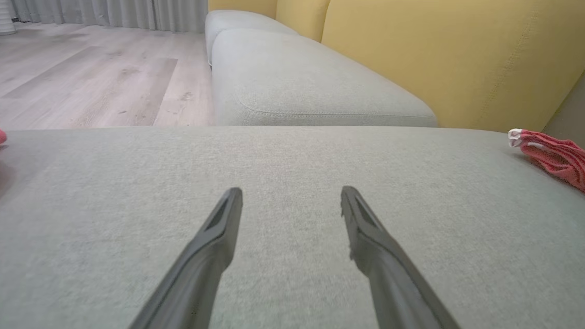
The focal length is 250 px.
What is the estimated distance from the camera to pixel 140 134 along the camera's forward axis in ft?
1.015

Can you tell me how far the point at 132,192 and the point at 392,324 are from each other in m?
0.218

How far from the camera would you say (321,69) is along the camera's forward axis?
0.725m

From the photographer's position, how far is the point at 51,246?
0.516 feet

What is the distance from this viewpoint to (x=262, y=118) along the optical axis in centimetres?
52.5

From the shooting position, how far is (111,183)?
21.5cm

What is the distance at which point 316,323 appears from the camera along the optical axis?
0.141 metres

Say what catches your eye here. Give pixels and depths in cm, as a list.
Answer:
- wrinkled strip (574,166): 32.2 cm

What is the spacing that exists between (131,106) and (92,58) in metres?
0.964

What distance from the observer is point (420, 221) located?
222 millimetres

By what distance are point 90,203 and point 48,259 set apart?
0.051m

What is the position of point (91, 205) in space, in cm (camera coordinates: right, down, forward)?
(-15.7, 3.2, 19.0)

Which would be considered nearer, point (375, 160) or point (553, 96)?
point (375, 160)

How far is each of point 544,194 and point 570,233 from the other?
0.226ft

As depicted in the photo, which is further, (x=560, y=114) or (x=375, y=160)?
(x=560, y=114)

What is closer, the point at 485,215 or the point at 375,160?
the point at 485,215

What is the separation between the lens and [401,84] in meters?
0.865

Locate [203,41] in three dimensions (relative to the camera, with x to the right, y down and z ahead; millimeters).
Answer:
(-958, -1329, 2734)
